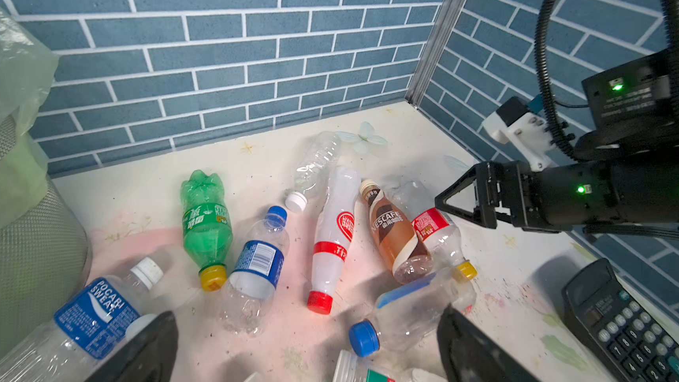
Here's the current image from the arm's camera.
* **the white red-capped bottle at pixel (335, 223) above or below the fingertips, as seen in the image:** Above.
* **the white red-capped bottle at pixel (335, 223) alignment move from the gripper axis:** Right by 4 centimetres, down by 15 centimetres.
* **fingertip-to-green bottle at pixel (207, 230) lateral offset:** Left by 12 centimetres.
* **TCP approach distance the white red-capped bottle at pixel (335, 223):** 24 centimetres.
